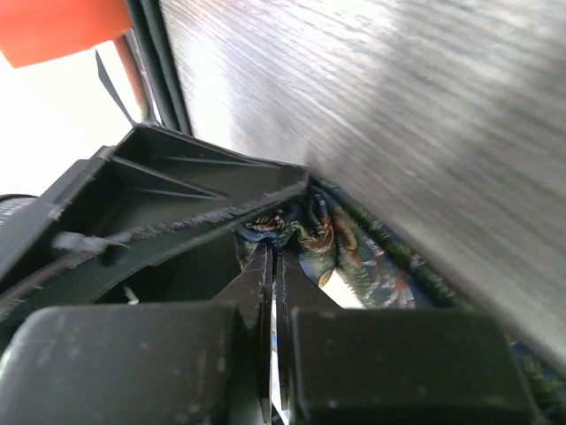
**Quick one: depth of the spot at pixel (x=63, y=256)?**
Approximately 118 millimeters

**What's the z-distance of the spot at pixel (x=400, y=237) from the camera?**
Approximately 121 millimeters

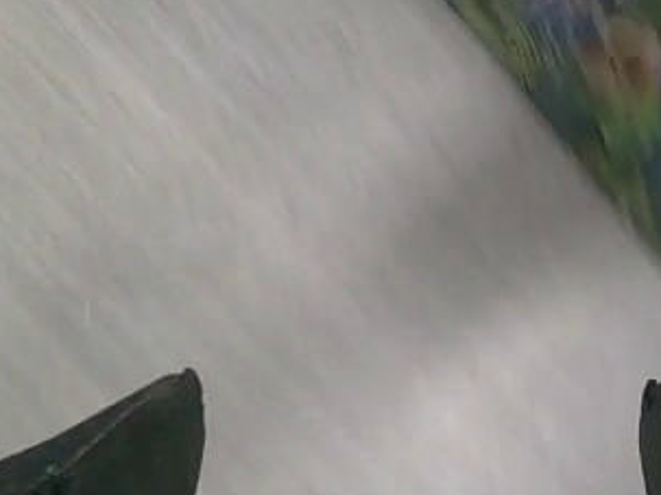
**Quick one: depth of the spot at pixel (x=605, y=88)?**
Approximately 234 millimeters

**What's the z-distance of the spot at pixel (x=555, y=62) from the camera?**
Approximately 236 millimeters

